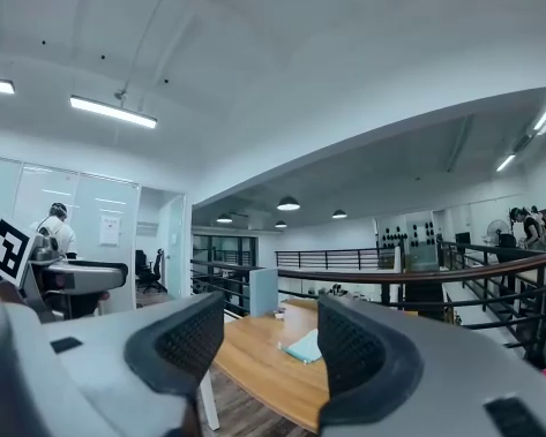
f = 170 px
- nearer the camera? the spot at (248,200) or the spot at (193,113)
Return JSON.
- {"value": "spot at (193,113)"}
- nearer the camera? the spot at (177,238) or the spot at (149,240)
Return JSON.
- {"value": "spot at (177,238)"}
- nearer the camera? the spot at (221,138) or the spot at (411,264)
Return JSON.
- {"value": "spot at (221,138)"}
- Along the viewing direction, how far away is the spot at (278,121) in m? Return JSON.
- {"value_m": 1.96}
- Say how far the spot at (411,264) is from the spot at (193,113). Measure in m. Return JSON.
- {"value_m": 8.74}
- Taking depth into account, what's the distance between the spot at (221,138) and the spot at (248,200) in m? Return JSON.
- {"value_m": 4.12}
